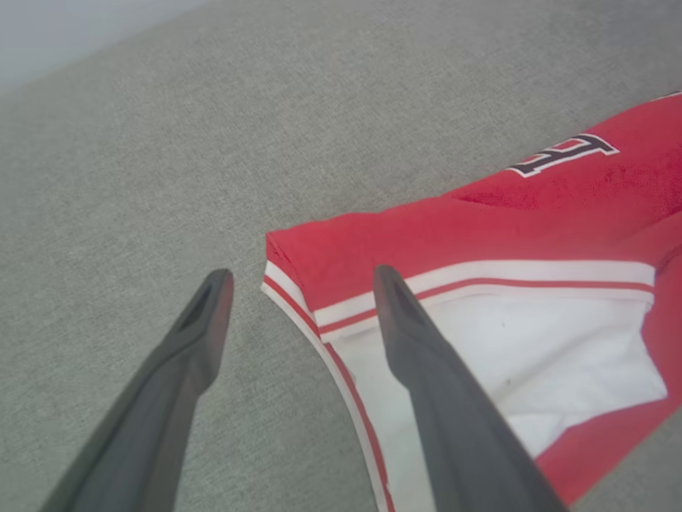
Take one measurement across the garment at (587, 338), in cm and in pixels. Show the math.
Actual size ≈ 16.5 cm
Opposite edges: (523, 160), (629, 452)
Apparent size = √((629 − 523)² + (452 − 160)²) = 311 px
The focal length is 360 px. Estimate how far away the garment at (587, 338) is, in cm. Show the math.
Distance from the camera = focal length × actual size / apparent size = 360 × 16.5 / 311 = 19.1 cm
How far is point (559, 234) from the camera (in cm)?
19.9
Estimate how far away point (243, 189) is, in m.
0.225
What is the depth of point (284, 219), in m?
0.215
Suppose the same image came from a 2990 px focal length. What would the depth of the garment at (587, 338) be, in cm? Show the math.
Distance from the camera = focal length × actual size / apparent size = 2990 × 16.5 / 311 = 158.6 cm
